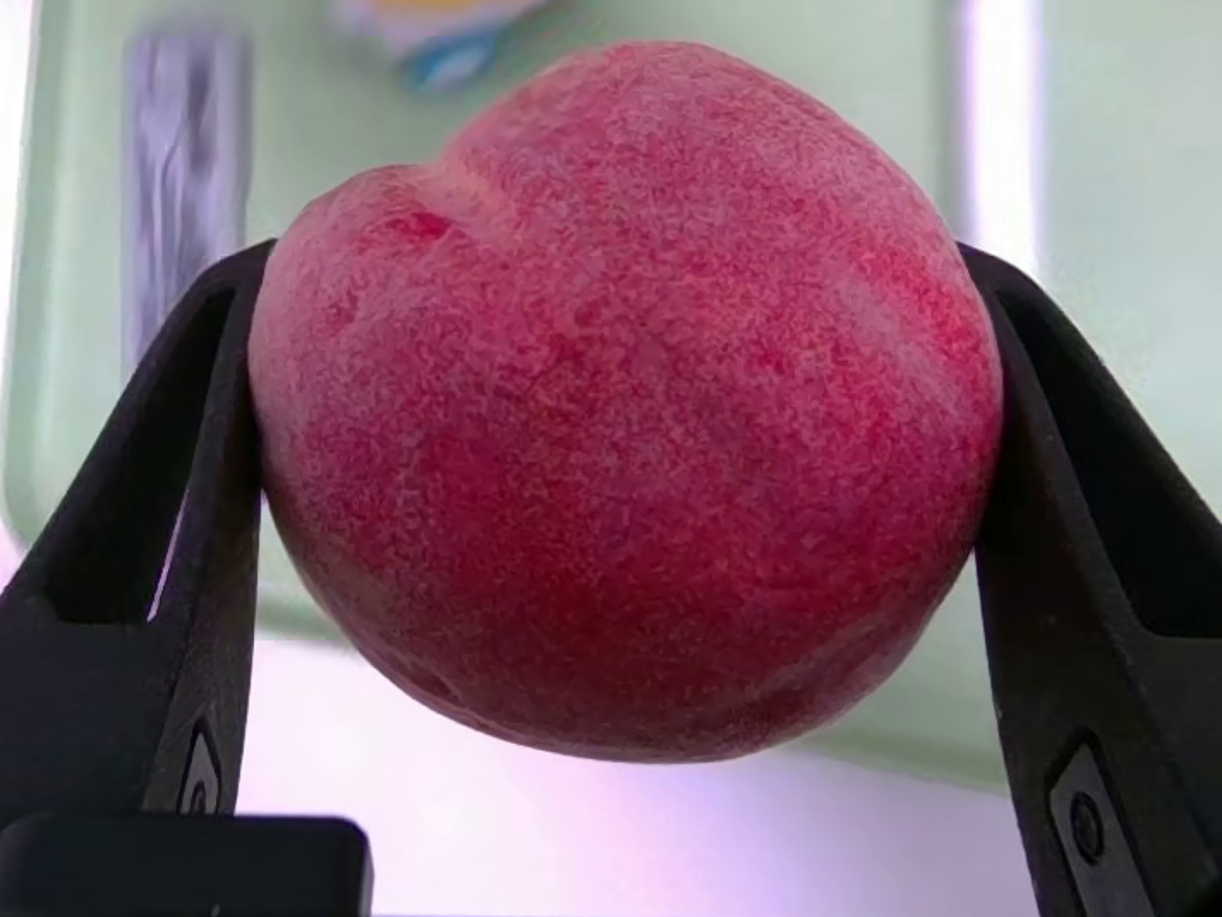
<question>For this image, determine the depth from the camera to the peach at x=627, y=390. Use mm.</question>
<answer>84</answer>
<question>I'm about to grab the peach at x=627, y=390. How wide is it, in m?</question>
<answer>0.064</answer>
